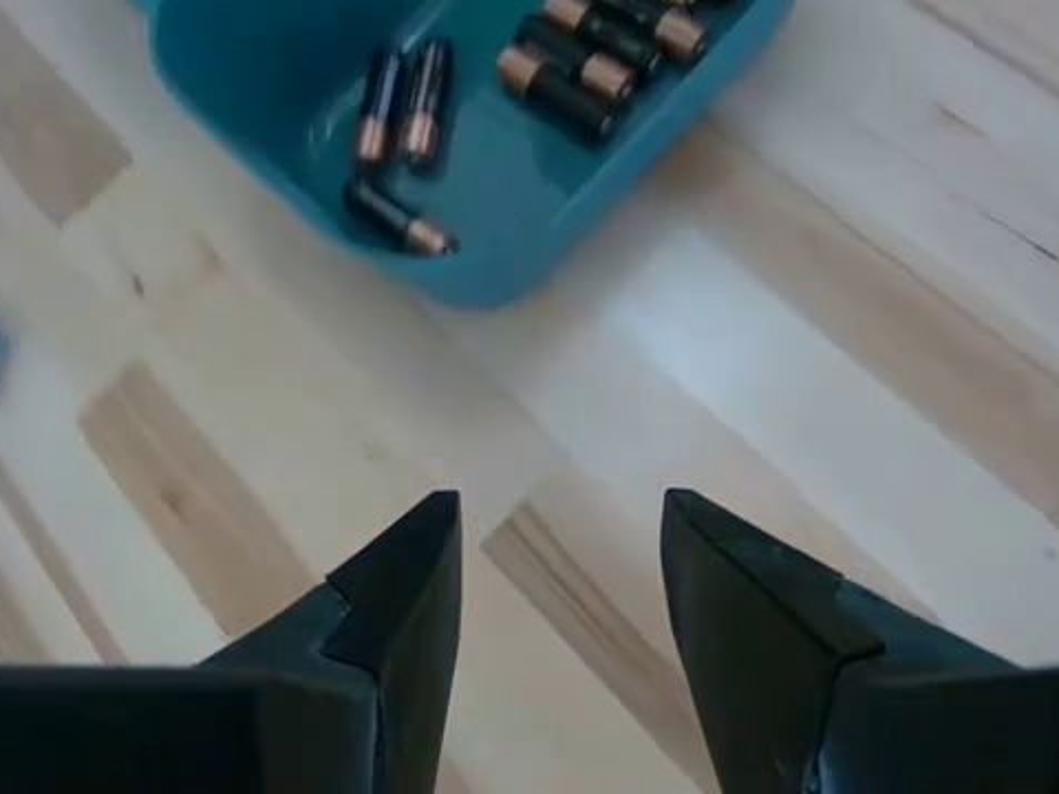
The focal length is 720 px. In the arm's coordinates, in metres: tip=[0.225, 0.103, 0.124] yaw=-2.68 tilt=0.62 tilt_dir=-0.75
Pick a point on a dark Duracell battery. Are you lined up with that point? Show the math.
Dark Duracell battery: pixel (535, 78)
Going straight down, the gripper lands at: (618, 547)
Error right in the image ~ -0.023 m
Error up in the image ~ 0.167 m
Image right, in the arm's axes = (cos(yaw), sin(yaw)) = (cos(-2.68), sin(-2.68)) = (-0.895, -0.445)
Image up, in the arm's axes = (-sin(yaw), cos(yaw)) = (0.445, -0.895)
Move = error right * image right + error up * image up = -0.023 * (-0.895, -0.445) + 0.167 * (0.445, -0.895) = (0.095, -0.139) m
Target = tip + move = (0.225, 0.103) + (0.095, -0.139) = (0.320, -0.036) m
Distance to move = sqrt(0.095**2 + (-0.139)**2) = 0.168 m
Lined up (within 0.02 m)? 0.168 >= 0.02, so no
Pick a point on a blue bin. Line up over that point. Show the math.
Blue bin: pixel (261, 58)
Going straight down, the gripper lands at: (618, 547)
Error right in the image ~ -0.115 m
Error up in the image ~ 0.168 m
Image right, in the arm's axes = (cos(yaw), sin(yaw)) = (cos(-2.68), sin(-2.68)) = (-0.895, -0.445)
Image up, in the arm's axes = (-sin(yaw), cos(yaw)) = (0.445, -0.895)
Move = error right * image right + error up * image up = -0.115 * (-0.895, -0.445) + 0.168 * (0.445, -0.895) = (0.178, -0.099) m
Target = tip + move = (0.225, 0.103) + (0.178, -0.099) = (0.403, 0.004) m
Distance to move = sqrt(0.178**2 + (-0.099)**2) = 0.204 m
Lined up to begin with (within 0.02 m)? 0.204 >= 0.02, so no
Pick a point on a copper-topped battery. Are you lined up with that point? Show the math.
Copper-topped battery: pixel (398, 221)
Going straight down, the gripper lands at: (618, 547)
Error right in the image ~ -0.074 m
Error up in the image ~ 0.116 m
Image right, in the arm's axes = (cos(yaw), sin(yaw)) = (cos(-2.68), sin(-2.68)) = (-0.895, -0.445)
Image up, in the arm's axes = (-sin(yaw), cos(yaw)) = (0.445, -0.895)
Move = error right * image right + error up * image up = -0.074 * (-0.895, -0.445) + 0.116 * (0.445, -0.895) = (0.118, -0.071) m
Target = tip + move = (0.225, 0.103) + (0.118, -0.071) = (0.343, 0.032) m
Distance to move = sqrt(0.118**2 + (-0.071)**2) = 0.138 m
Lined up (within 0.02 m)? 0.138 >= 0.02, so no
